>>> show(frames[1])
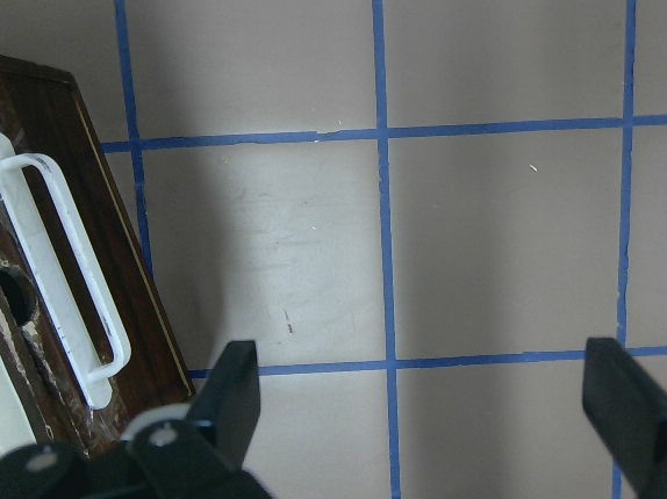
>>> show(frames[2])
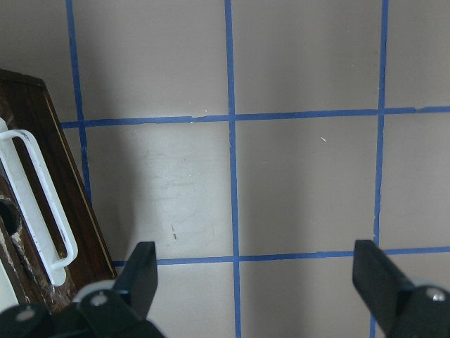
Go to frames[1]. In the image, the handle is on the left.
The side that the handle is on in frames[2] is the left.
